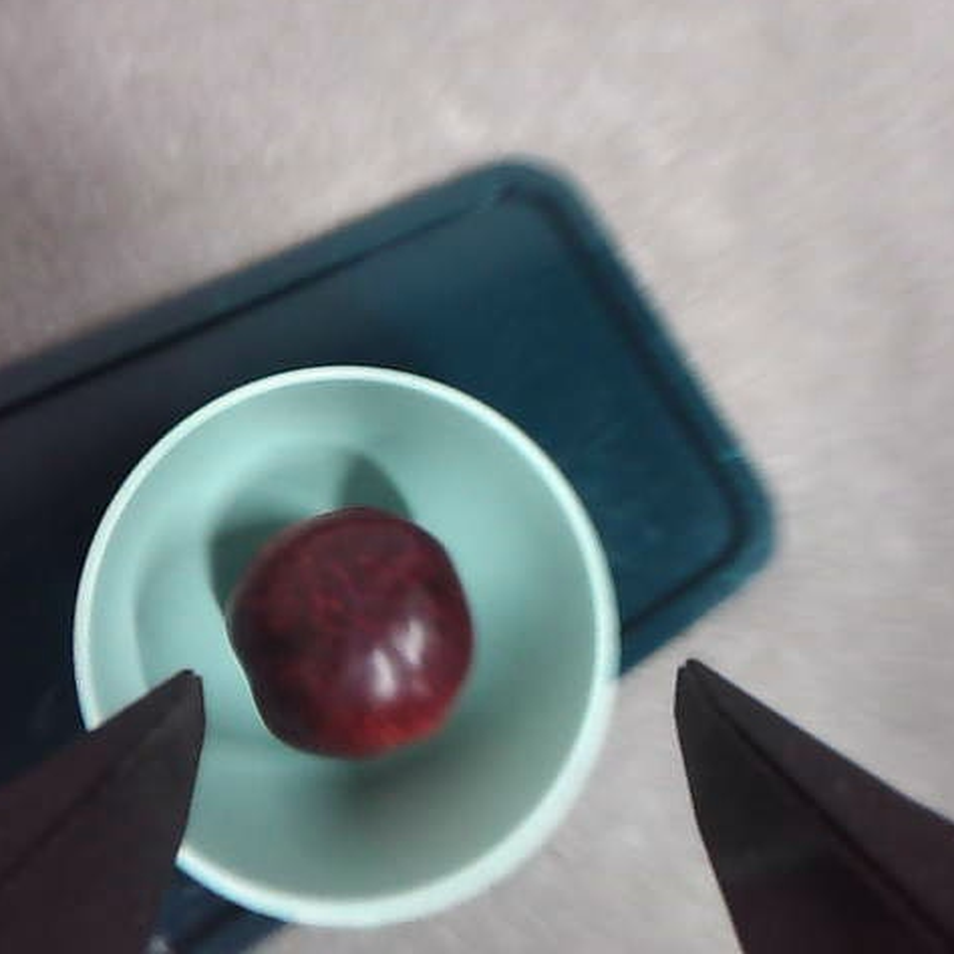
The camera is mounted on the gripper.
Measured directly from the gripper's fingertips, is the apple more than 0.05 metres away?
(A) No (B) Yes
B

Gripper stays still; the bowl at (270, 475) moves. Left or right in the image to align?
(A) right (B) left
A

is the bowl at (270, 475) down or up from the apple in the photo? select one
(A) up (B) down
A

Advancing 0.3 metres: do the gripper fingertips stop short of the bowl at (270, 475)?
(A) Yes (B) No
B

